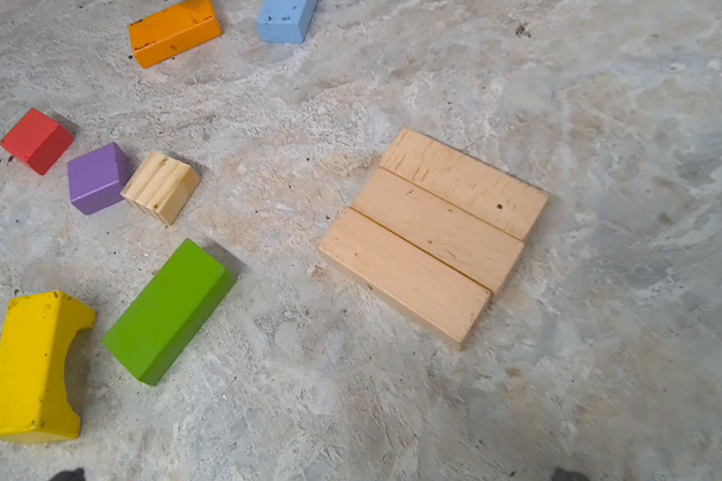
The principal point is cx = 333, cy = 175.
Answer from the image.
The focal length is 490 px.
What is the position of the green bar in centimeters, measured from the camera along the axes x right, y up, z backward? (-7.4, -5.1, -22.8)
